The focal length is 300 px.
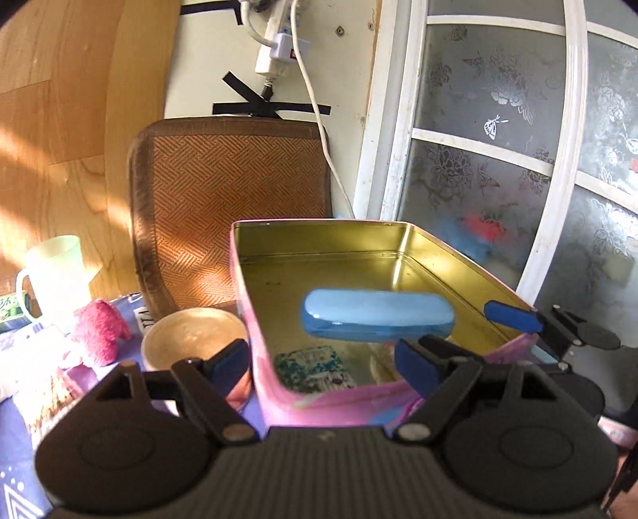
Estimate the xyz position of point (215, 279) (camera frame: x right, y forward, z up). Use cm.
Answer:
(-15.5, 39.5, -0.6)

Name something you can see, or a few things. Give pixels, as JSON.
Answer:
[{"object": "tin", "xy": [319, 393]}, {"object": "blue case", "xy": [377, 315]}]

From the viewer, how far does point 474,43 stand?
15.25 inches

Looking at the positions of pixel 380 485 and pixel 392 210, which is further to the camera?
pixel 392 210

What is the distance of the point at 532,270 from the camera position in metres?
0.396

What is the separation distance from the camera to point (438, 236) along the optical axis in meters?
0.583

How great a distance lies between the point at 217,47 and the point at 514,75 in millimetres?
496

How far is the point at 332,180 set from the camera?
1.928 feet

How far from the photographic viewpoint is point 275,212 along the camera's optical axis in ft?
1.641

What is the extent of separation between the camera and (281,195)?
19.20 inches

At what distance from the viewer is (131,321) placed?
0.947 feet

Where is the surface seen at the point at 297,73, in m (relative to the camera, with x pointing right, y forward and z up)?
(-0.051, 0.433, 0.351)

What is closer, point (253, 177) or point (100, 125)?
point (100, 125)

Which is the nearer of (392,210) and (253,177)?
(253,177)

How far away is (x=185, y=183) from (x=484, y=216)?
508mm

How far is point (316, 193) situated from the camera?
0.537 metres

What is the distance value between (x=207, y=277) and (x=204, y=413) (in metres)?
0.360

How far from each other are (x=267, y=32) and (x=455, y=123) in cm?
37.7
